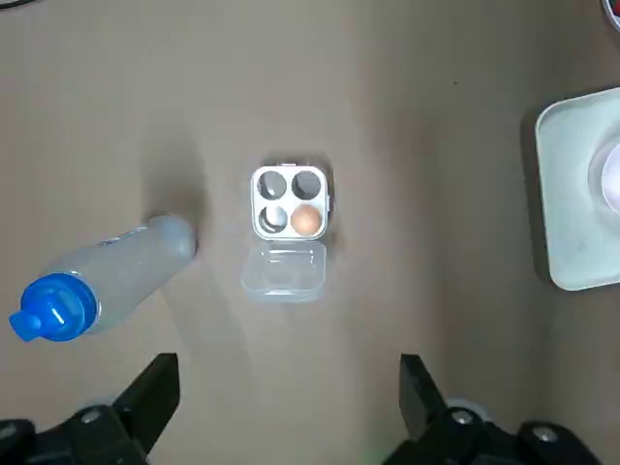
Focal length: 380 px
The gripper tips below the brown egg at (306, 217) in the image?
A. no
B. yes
B.
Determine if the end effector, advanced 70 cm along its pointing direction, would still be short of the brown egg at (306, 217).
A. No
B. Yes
A.
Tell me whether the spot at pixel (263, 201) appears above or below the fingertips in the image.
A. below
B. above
B.
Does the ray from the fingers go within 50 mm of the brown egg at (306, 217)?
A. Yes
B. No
A.
